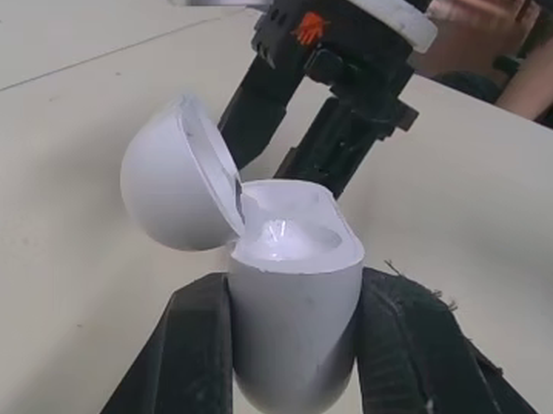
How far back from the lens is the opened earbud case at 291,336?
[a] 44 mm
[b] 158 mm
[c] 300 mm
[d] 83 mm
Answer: d
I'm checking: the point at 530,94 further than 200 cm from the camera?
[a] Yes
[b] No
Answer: b
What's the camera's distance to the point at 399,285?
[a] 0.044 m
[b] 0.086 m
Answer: b
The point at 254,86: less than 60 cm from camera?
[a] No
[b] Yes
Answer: b
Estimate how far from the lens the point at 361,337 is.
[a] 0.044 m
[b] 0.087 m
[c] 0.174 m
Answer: b
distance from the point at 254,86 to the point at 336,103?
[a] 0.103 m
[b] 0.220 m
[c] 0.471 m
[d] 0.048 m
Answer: d
